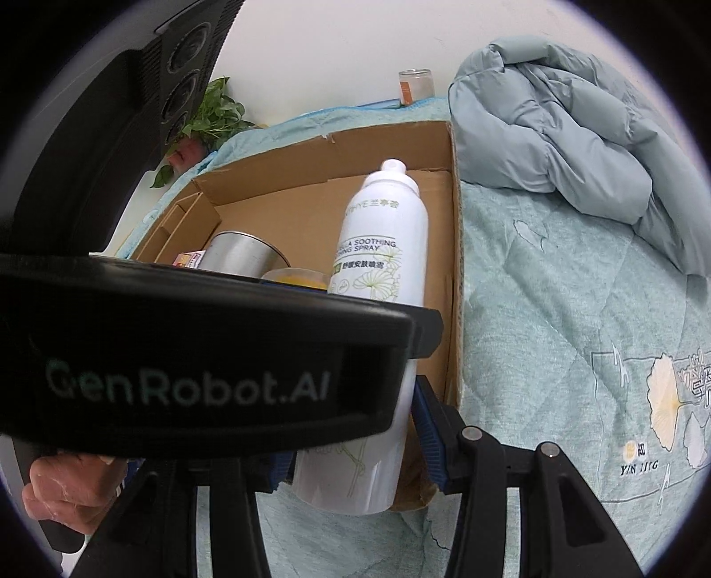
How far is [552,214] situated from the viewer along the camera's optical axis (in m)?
0.23

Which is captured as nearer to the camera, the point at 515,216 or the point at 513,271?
the point at 513,271

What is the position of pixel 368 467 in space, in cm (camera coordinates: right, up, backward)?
(0.3, -5.8, -8.6)

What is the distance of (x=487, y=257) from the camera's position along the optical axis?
0.754 feet

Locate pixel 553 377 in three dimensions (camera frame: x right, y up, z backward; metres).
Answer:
(0.141, -0.051, -0.156)

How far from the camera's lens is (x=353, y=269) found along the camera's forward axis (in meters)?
0.11

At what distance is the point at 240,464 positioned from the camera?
6.1cm

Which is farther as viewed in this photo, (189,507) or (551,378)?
(551,378)

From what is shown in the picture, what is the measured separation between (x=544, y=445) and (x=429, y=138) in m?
0.31

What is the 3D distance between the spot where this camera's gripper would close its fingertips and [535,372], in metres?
0.13

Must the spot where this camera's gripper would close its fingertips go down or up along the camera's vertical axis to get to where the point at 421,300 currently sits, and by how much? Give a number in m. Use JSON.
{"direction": "up", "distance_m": 0.039}

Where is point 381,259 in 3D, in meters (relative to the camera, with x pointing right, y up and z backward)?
(0.009, 0.019, -0.110)

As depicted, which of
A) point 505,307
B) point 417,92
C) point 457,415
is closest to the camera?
point 457,415

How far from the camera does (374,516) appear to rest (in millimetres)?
140

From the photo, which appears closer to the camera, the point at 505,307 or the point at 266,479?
the point at 266,479

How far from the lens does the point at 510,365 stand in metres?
0.16

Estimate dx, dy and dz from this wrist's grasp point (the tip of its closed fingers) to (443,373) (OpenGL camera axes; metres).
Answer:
(0.056, -0.008, -0.043)

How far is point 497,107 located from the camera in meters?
0.23

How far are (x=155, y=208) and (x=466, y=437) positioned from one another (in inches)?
29.82

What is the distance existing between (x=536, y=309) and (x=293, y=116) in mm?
872

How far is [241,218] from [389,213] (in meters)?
0.33

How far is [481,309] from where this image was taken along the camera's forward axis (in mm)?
190

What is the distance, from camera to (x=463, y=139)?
0.26 m

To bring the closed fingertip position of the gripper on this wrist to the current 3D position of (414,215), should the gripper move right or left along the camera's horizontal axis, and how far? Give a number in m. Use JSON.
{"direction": "right", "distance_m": 0.025}

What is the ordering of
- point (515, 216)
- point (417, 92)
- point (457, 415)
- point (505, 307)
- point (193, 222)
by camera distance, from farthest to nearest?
point (417, 92) → point (193, 222) → point (515, 216) → point (505, 307) → point (457, 415)

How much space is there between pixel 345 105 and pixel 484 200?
645mm

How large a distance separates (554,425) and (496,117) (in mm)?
312
